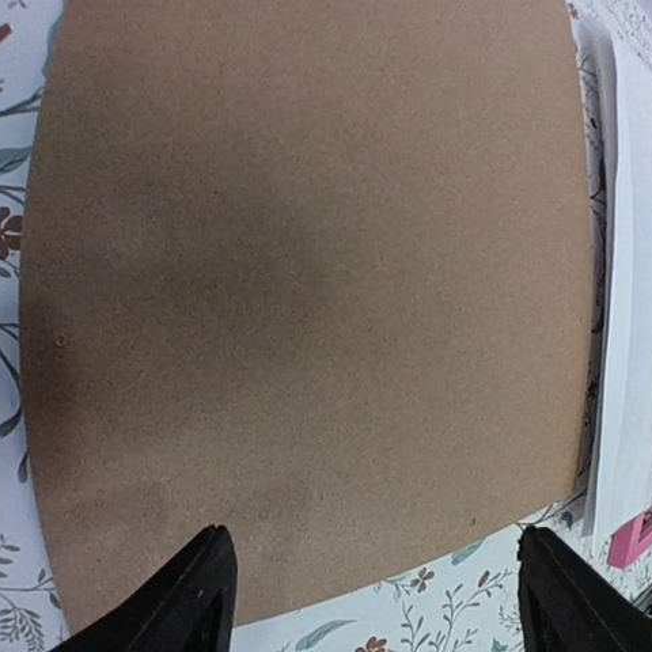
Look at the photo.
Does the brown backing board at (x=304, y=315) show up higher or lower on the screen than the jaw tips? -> Higher.
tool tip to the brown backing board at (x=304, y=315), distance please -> 3.6 inches.
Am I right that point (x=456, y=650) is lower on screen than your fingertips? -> Yes.
